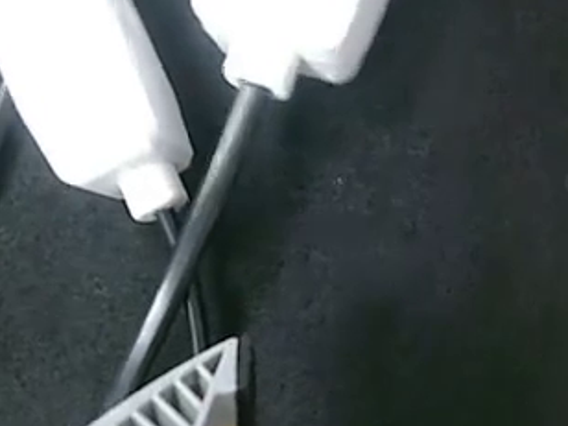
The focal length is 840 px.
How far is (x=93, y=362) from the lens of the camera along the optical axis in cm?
15.6

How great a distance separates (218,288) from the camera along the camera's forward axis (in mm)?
154

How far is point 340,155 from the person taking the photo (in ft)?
0.505

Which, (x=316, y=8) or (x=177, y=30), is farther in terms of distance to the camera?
(x=177, y=30)

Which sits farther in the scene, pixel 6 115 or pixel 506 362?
pixel 6 115

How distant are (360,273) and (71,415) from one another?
6.0 cm

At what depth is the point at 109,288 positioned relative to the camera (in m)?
0.159

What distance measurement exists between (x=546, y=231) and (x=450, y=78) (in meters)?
0.033

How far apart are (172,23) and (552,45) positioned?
2.84 inches

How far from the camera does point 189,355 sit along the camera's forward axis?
0.151 meters

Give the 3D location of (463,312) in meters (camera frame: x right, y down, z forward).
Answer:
(0.031, 0.017, 0.143)

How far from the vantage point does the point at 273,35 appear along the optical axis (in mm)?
143

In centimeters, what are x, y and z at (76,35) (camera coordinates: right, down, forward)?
(-3.4, -2.9, 14.0)

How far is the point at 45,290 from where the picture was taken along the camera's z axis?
16.2cm

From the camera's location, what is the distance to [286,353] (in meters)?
0.148

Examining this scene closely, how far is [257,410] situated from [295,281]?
24 millimetres

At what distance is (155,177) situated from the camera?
14.4 cm

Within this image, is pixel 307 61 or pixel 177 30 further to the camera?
pixel 177 30

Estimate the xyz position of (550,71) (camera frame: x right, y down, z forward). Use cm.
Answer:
(4.7, -2.5, 14.8)

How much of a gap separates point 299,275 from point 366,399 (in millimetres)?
25

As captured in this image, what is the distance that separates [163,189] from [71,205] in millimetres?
29
